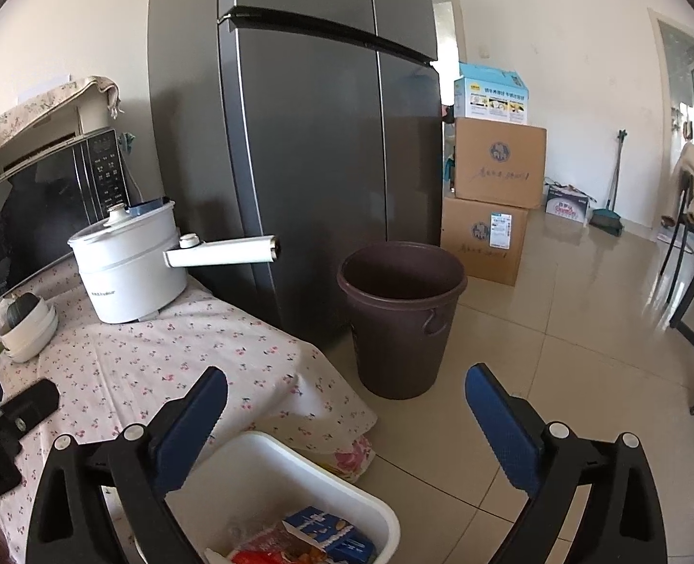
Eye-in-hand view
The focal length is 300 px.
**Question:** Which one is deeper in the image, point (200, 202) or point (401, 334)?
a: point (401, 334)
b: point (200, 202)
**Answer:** b

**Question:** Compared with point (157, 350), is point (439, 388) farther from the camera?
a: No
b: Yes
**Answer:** b

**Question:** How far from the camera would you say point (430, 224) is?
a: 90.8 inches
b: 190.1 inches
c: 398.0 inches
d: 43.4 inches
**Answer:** d

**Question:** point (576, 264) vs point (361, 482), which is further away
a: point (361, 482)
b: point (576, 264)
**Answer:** b

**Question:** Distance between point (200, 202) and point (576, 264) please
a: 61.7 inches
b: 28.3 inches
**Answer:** a

